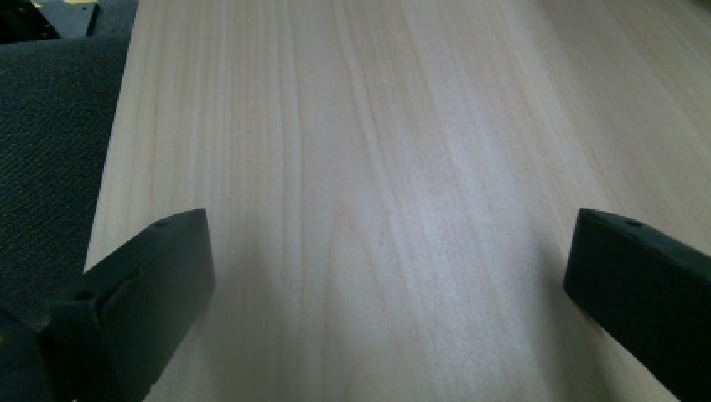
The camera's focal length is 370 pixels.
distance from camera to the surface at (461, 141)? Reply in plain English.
From where the picture was taken, the surface at (461, 141) is about 11.7cm away.

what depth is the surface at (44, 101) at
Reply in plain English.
The camera depth at the surface at (44, 101) is 22.0cm.

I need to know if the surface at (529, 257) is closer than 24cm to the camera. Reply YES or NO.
YES

